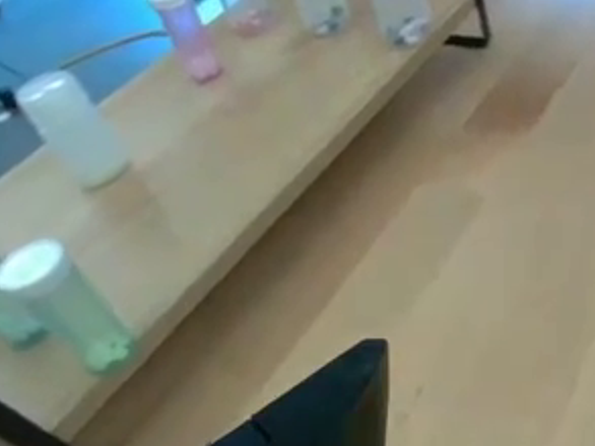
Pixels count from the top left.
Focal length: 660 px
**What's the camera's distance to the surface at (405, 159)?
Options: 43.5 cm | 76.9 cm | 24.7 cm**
43.5 cm

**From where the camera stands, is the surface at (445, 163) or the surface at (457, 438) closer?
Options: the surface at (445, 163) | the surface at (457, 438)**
the surface at (457, 438)

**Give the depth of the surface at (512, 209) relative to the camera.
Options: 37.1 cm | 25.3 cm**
37.1 cm

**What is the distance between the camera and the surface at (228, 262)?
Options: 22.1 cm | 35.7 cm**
35.7 cm

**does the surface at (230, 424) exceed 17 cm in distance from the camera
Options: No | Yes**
Yes

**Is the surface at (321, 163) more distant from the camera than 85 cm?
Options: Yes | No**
No

